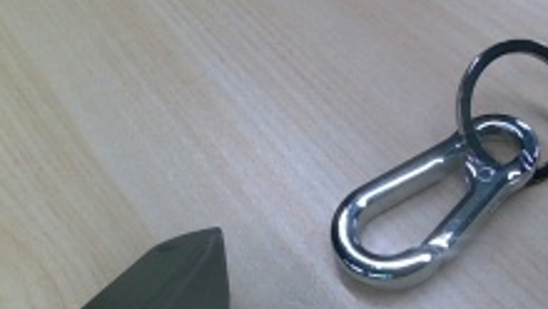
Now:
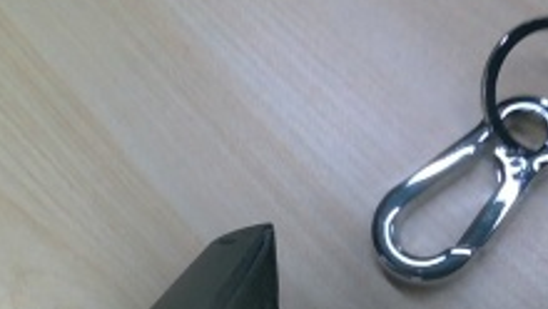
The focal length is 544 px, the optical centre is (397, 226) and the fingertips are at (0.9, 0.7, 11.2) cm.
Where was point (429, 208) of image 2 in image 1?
[393, 213]
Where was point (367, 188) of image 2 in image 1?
[331, 191]
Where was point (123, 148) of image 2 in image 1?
[82, 132]
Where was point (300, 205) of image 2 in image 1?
[258, 200]
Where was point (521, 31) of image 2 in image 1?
[497, 50]
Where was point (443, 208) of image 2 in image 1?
[407, 215]
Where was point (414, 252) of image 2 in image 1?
[374, 254]
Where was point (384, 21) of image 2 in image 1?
[366, 48]
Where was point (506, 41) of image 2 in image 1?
[482, 59]
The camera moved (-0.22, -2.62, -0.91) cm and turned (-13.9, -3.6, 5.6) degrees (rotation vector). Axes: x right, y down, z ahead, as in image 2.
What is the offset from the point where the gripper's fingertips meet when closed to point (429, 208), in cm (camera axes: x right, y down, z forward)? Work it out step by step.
Match in image 1: (393, 213)
Lens distortion: small
Without the rotation = (393, 213) rotated by (13.9, 3.6, -5.6) degrees = (420, 76)
Disparity in y = 76 − 208 = -132 px
Pixels from centre = 76 − 226 = -150 px
Depth = (focal length × move down − pixels from centre × move ahead) ÷ disparity = (544 × (-2.62) − (-150) × (-0.91)) ÷ (-132) = (-1425.28 − 136.5) ÷ (-132) = -1561.78 ÷ (-132) = 11.8 cm
Right of the camera = (x − centre x) × depth ÷ focal length = (429 − 397) × 11.8 ÷ 544 = 0.7 cm
Down from the camera = (y − centre y) × depth ÷ focal length = (208 − 226) × 11.8 ÷ 544 = -0.4 cm
From the fingertips = (right, down, depth) − fingertips = (0.7, -0.4, 11.8) − (0.9, 0.7, 11.2) = (-0.2, -1.1, 0.6) cm
Between the fingers? maybe
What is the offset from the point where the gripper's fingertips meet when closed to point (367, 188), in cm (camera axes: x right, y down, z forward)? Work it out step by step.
Match in image 1: (331, 191)
Lens distortion: small
Without the rotation = (331, 191) rotated by (13.9, 3.6, -5.6) degrees = (354, 60)
Disparity in y = 60 − 188 = -128 px
Pixels from centre = 60 − 226 = -166 px
Depth = (focal length × move down − pixels from centre × move ahead) ÷ disparity = (544 × (-2.62) − (-166) × (-0.91)) ÷ (-128) = (-1425.28 − 151.06) ÷ (-128) = -1576.34 ÷ (-128) = 12.3 cm
Right of the camera = (x − centre x) × depth ÷ focal length = (367 − 397) × 12.3 ÷ 544 = -0.7 cm
Down from the camera = (y − centre y) × depth ÷ focal length = (188 − 226) × 12.3 ÷ 544 = -0.9 cm
From the fingertips = (right, down, depth) − fingertips = (-0.7, -0.9, 12.3) − (0.9, 0.7, 11.2) = (-1.6, -1.6, 1.1) cm
Between the fingers? maybe
